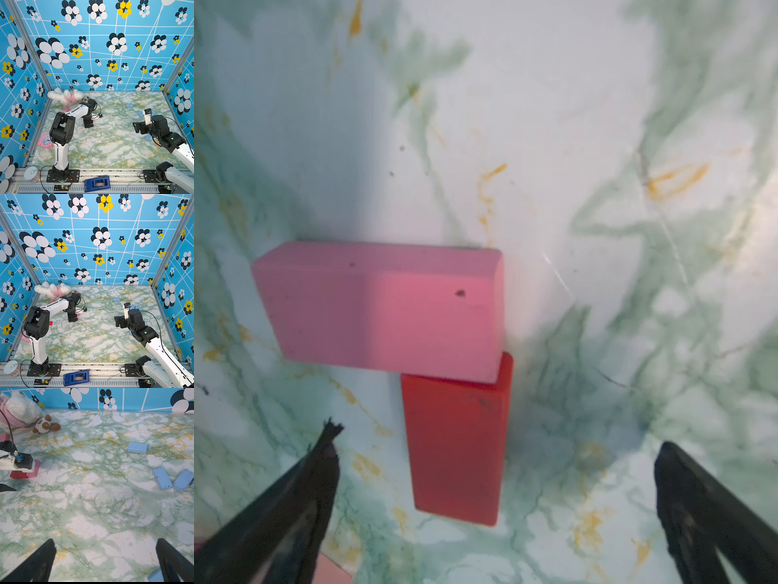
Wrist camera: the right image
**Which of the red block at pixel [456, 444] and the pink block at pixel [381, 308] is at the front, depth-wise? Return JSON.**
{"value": "pink block"}

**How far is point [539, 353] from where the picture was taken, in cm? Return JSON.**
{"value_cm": 9.5}

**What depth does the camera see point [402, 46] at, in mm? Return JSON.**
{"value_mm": 65}

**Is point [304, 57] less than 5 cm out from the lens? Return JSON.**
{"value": false}

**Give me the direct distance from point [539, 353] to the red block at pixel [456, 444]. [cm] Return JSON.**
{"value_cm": 3.6}

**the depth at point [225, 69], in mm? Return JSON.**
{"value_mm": 74}

